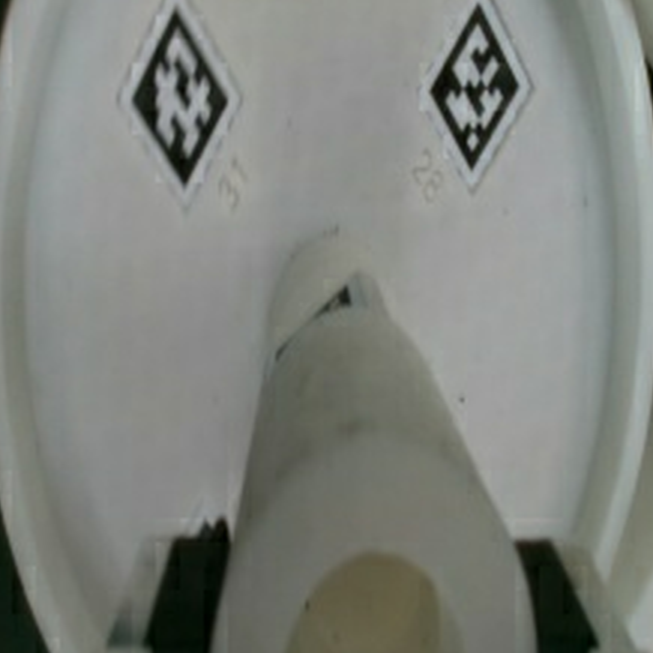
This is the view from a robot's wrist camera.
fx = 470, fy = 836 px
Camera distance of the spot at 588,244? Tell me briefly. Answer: The spot at 588,244 sits 15.7 centimeters from the camera.
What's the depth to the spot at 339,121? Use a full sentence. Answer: The z-distance from the camera to the spot at 339,121 is 14.5 centimeters.
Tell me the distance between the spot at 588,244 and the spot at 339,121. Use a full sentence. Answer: Measured in 3D, the distance from the spot at 588,244 to the spot at 339,121 is 8.6 centimeters.
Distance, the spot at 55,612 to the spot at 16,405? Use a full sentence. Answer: The actual distance between the spot at 55,612 and the spot at 16,405 is close to 4.0 centimeters.
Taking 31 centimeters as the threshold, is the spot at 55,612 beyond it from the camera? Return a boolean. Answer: false
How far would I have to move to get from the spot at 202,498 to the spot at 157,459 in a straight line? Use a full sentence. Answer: Going straight from the spot at 202,498 to the spot at 157,459 covers 1.6 centimeters.
